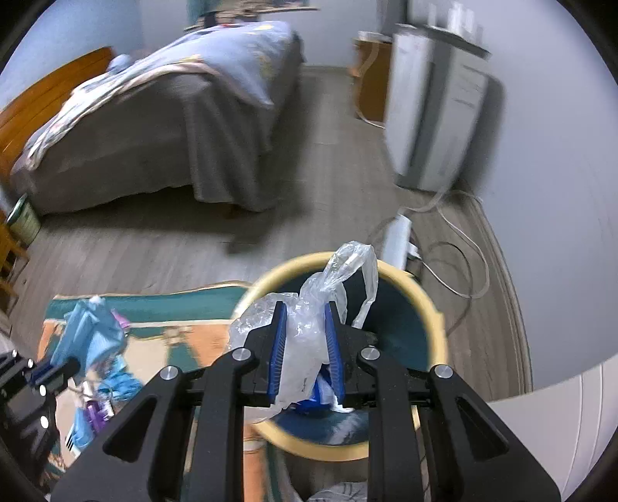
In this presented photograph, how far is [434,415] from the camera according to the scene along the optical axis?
5.4 centimetres

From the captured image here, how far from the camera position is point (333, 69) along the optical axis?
217.3cm

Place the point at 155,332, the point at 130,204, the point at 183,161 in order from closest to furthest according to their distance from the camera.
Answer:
the point at 155,332 < the point at 183,161 < the point at 130,204

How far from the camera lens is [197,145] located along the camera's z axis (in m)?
0.474

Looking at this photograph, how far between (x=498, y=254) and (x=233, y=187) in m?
0.814

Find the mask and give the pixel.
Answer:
(89,332)

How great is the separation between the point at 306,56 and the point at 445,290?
2.873 metres

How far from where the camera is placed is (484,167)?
1.999 feet

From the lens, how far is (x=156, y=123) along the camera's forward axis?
467 mm

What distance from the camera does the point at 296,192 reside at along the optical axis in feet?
2.645

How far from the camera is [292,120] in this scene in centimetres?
119.3

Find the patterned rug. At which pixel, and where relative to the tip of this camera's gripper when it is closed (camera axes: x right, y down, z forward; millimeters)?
(193,336), offset (-149, 73, 145)

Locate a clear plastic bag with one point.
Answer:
(309, 328)

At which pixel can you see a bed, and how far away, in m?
(155, 128), 0.477 m

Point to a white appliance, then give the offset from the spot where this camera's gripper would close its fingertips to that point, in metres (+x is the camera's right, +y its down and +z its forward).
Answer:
[437,116], offset (0.410, -0.465, 0.443)

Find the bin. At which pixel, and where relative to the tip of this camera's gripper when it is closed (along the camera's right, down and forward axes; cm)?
[433,309], offset (15.9, 3.5, 13.4)

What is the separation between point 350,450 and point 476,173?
88.9 centimetres

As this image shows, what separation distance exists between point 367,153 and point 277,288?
88.5 centimetres

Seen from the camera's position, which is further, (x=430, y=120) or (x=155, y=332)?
(x=430, y=120)

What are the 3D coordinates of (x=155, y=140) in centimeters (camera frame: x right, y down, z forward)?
(-41.0, -30.7, 50.0)

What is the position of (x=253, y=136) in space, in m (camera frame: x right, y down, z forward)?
(-0.163, -0.357, 0.658)

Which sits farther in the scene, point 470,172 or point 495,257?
point 470,172

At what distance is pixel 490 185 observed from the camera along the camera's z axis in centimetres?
58.8
